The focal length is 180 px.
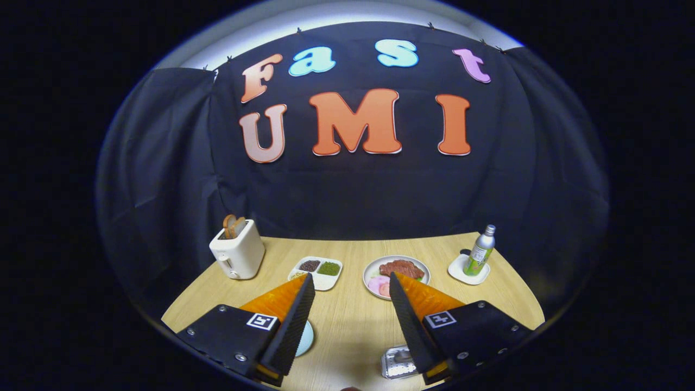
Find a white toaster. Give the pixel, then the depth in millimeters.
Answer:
(238,254), 435 millimeters

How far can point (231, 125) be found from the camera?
722mm

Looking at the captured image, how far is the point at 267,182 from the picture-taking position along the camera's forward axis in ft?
2.688

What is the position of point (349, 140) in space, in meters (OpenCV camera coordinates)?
(-0.012, -0.281, 0.669)

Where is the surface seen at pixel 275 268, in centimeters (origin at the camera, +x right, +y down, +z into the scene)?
(-27.8, 27.1, 55.6)

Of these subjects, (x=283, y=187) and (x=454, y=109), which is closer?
(x=454, y=109)

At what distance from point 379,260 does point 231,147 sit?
3.194 ft

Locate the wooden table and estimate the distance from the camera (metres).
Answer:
(347, 320), 0.346 metres

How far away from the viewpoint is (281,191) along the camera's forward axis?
0.823 meters

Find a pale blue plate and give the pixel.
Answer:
(305,337)

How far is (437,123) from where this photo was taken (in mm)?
579

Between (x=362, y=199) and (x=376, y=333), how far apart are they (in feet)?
1.931

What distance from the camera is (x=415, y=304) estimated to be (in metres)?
0.090

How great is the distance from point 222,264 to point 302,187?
0.514m

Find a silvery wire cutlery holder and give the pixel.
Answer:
(398, 363)

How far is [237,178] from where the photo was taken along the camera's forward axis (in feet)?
2.787

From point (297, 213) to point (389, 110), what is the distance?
68.1 cm

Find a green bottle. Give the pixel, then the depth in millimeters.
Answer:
[480, 252], 386 millimeters

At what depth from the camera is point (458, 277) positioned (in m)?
0.438

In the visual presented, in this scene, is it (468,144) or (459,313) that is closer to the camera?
(459,313)

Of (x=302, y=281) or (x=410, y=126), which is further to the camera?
(x=410, y=126)

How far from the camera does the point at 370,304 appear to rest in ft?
1.297
